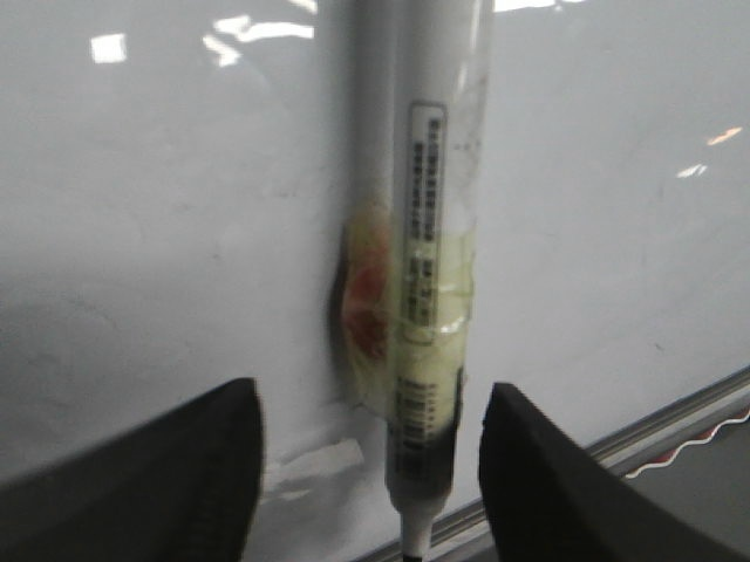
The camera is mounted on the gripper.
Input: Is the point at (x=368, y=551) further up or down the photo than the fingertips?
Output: The point at (x=368, y=551) is further down in the photo.
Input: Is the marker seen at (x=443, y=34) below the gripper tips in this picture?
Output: No.
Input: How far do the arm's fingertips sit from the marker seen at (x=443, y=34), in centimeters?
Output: About 7.3 centimetres straight-line.
